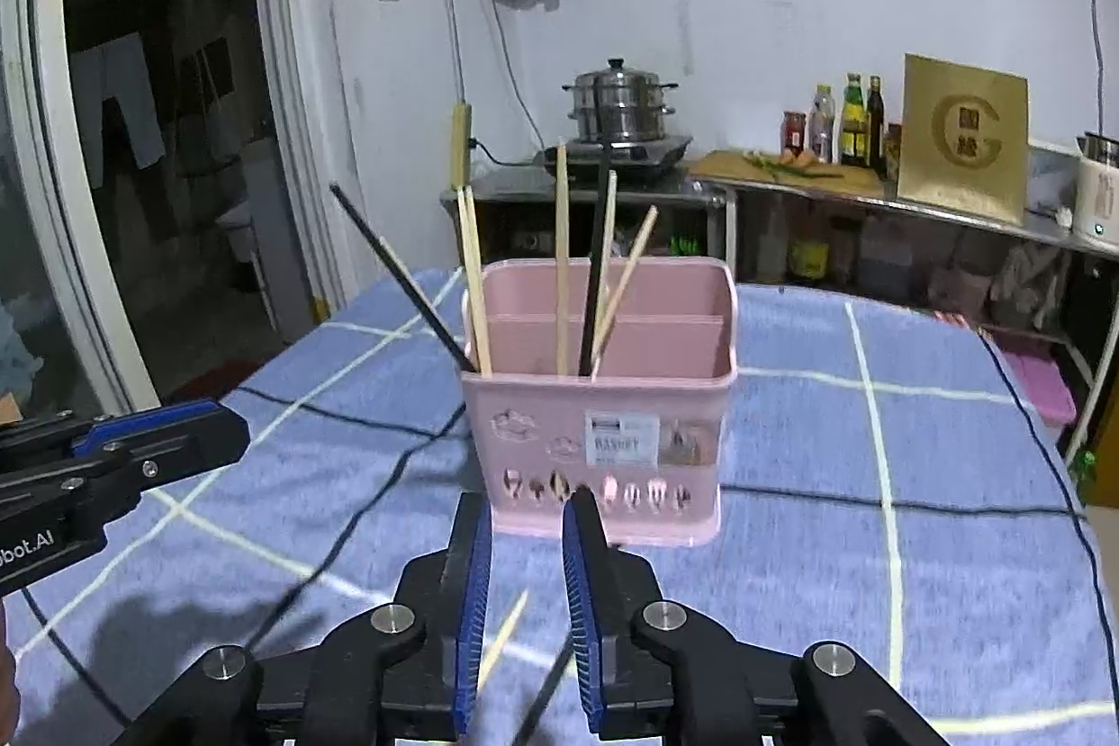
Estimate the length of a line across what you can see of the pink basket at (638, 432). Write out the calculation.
Physical size ~ 13.6 cm
Edge pixels: (465, 401), (726, 401)
Size in the image = 726 - 465 = 261 px
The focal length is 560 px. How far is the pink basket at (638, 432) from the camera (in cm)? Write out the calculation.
Depth = focal length * physical size / size in the image = 560 * 13.6 / 261 = 29.2 cm
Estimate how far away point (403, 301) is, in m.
0.683
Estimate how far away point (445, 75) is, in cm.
131.9
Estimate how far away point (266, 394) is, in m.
0.518
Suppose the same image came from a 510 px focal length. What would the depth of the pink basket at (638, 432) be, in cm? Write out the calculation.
Depth = focal length * physical size / size in the image = 510 * 13.6 / 261 = 26.6 cm
